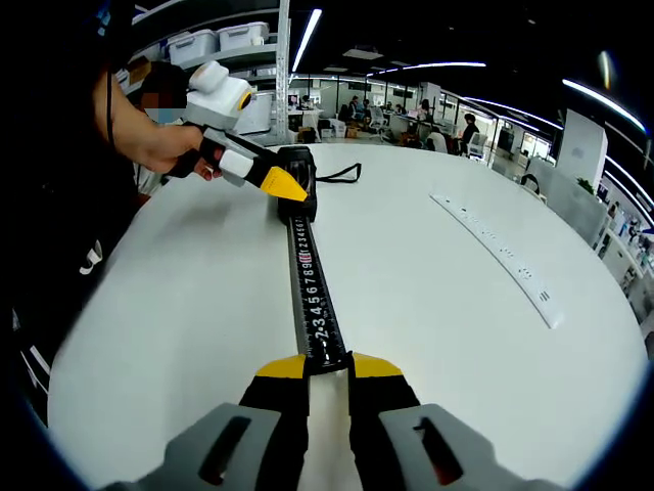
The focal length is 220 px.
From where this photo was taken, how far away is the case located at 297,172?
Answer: Approx. 22.5 cm.
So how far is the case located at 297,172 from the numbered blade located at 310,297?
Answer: Approx. 14.3 cm.
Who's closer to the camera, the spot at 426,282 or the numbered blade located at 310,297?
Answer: The numbered blade located at 310,297.
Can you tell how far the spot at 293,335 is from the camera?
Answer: Approx. 14.4 cm.
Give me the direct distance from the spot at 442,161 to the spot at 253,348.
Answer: Approx. 75.0 cm.
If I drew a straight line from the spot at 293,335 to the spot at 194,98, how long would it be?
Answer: Approx. 24.9 cm.
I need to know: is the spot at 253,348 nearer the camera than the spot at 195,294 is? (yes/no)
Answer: Yes.
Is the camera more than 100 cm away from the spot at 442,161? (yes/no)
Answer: No.
